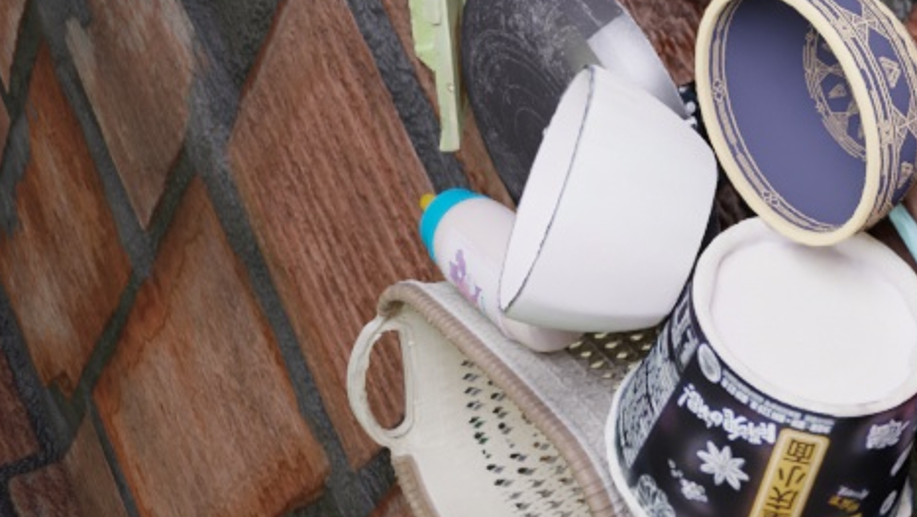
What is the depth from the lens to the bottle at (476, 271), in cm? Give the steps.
Edge pixels: (447, 189), (537, 352)
True span across the view: about 9.8 cm
Apparent span = sqrt((537 - 447)^2 + (352 - 189)^2) = 186 px
Focal length: about 1800 px
Distance = focal length * true span / apparent span = 1800 * 9.8 / 186 = 94.8 cm
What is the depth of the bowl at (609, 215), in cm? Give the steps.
Edge pixels: (642, 87), (548, 329)
True span across the view: about 11.2 cm
Apparent span = sqrt((642 - 548)^2 + (329 - 87)^2) = 260 px
Distance = focal length * true span / apparent span = 1800 * 11.2 / 260 = 77.5 cm
